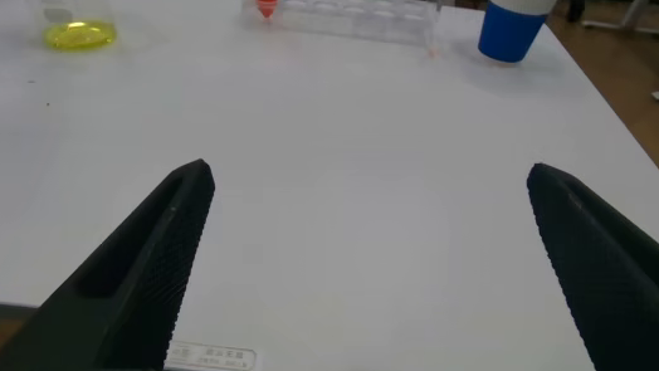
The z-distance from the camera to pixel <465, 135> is 38.8cm.
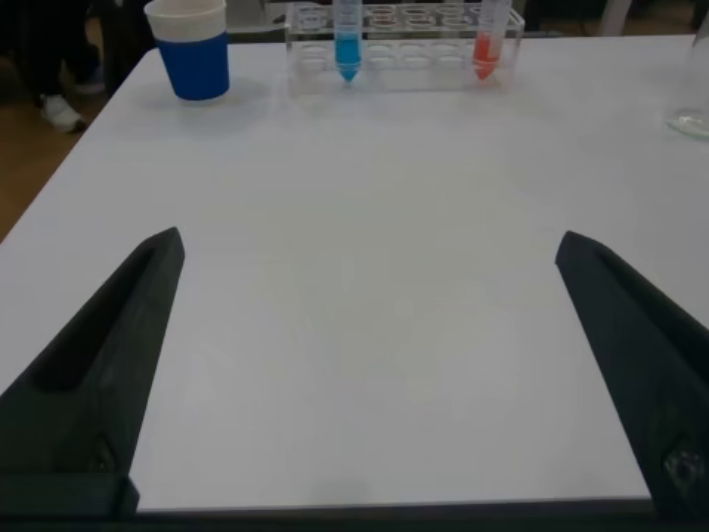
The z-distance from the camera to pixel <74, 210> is 36.1cm.
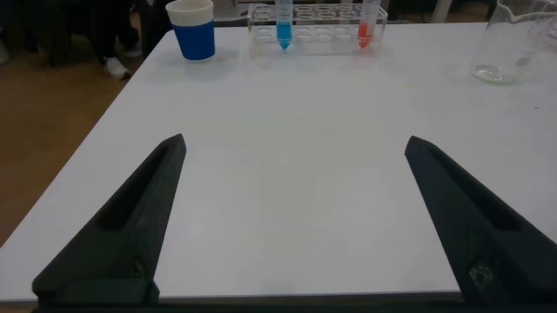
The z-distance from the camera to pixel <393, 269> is 22.6cm.
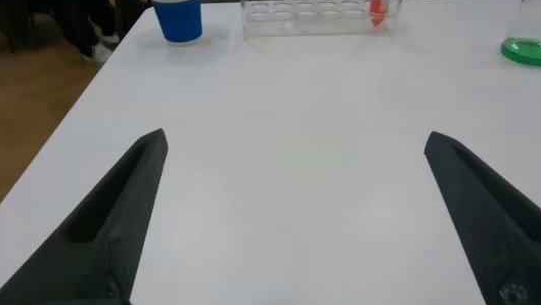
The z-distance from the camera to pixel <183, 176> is 30.6cm.
